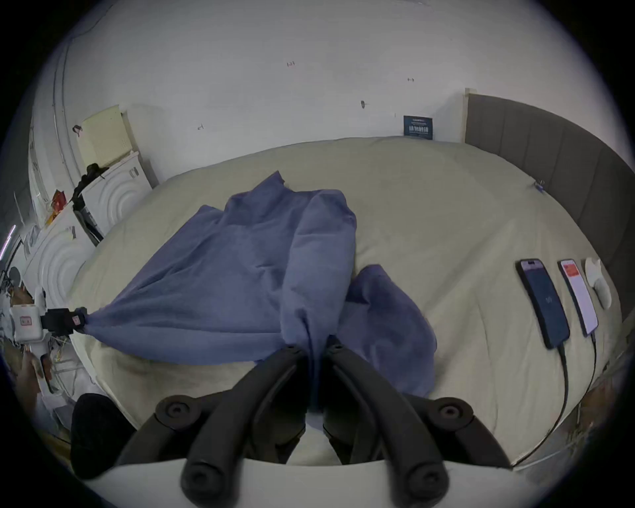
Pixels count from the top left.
Which is closer: pixel (282, 216), pixel (201, 130)?
Answer: pixel (282, 216)
Where along the depth axis is pixel (396, 360), counting from the camera? Answer in mm.
Answer: 138
Is pixel (303, 89) nearer the camera than pixel (196, 315) is?
Answer: no
How far from the camera would you say pixel (198, 138) is? Answer in mm.
Answer: 911
Give me the range from the camera to pixel (290, 224). Answer in mm.
Answer: 276
